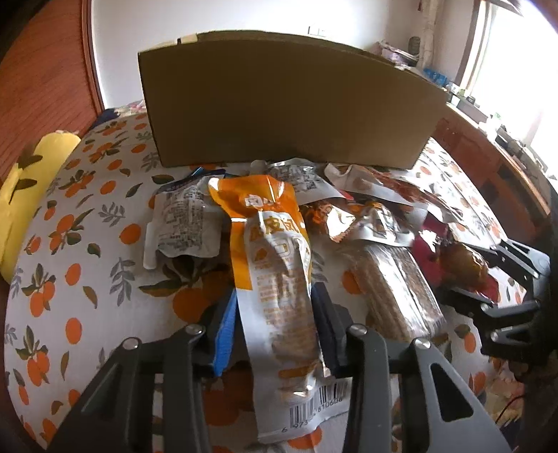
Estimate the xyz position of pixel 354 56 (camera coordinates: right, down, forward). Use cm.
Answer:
(6.0, -13.6, 12.9)

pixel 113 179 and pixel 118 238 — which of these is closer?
pixel 118 238

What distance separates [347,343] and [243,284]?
0.06 meters

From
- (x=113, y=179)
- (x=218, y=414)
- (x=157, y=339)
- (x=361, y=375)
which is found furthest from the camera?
(x=113, y=179)

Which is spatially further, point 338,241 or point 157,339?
point 338,241

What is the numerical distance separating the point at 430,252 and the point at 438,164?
248mm

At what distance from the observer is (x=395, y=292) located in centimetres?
12.1

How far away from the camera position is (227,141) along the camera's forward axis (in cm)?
18.8

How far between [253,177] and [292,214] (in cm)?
3.7

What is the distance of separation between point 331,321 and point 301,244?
47 mm

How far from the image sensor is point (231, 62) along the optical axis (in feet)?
0.41

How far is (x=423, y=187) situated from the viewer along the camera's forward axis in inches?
9.23

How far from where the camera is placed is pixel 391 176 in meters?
0.24

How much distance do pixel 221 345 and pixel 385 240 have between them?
0.13 meters

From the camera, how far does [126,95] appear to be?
1.35 metres

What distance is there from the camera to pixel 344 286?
144 millimetres

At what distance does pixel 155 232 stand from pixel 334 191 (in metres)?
0.14

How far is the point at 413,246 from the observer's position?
14.7cm

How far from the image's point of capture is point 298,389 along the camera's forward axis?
0.08 m

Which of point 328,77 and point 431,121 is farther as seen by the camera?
point 431,121

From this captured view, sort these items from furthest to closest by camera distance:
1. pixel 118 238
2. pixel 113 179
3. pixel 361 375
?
1. pixel 113 179
2. pixel 118 238
3. pixel 361 375

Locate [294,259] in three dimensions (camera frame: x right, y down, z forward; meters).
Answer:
(0.008, 0.017, 0.114)

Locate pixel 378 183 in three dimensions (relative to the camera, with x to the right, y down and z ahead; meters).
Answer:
(0.094, -0.041, 0.189)
